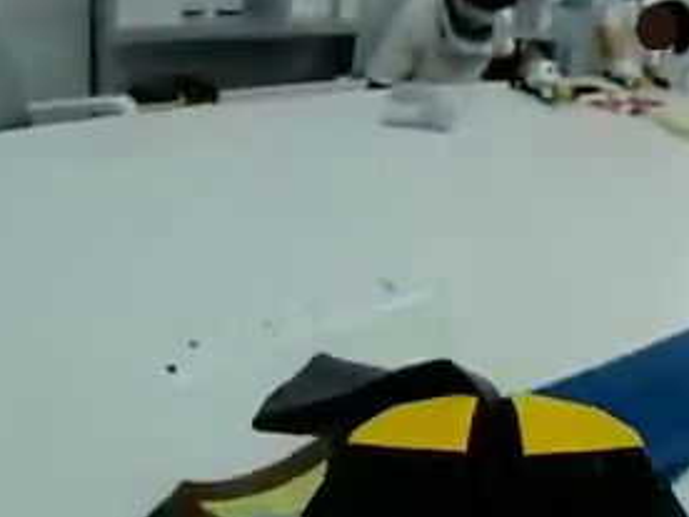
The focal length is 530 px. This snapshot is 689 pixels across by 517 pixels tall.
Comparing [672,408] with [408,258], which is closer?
[672,408]

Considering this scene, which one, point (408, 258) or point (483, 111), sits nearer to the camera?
point (408, 258)

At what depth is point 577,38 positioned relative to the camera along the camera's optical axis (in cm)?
207.6

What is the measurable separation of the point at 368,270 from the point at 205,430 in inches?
9.71

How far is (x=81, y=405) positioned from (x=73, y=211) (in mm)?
298

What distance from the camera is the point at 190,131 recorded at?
2.683ft

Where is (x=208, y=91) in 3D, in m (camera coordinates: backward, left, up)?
(-2.327, 0.660, 0.727)

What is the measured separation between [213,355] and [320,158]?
0.42 metres

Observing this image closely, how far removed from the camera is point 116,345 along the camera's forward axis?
1.352 ft

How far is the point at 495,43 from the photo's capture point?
158.8 cm

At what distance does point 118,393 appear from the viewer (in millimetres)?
371

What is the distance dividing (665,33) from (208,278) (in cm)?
205.9

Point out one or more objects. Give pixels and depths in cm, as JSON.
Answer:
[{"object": "blue sleeve", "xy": [680, 380], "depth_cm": 39.2}]

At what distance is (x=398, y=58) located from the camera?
5.075ft

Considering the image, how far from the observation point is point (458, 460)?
86 millimetres

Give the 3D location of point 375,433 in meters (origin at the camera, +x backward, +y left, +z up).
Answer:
(-0.097, -0.004, -0.033)

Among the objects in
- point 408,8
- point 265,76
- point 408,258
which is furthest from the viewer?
point 265,76

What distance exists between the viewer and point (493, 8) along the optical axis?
1.36 metres
